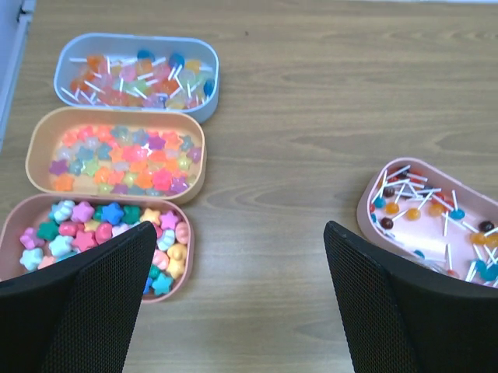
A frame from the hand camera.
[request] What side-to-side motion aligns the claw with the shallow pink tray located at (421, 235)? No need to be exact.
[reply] Right 8 inches.
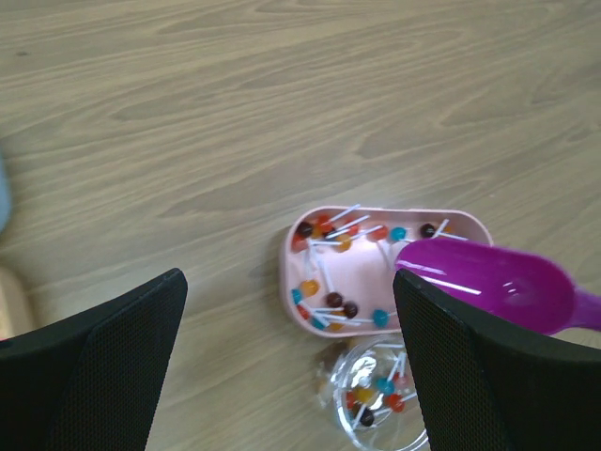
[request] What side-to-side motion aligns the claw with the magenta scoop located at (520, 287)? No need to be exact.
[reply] Right 6 inches.
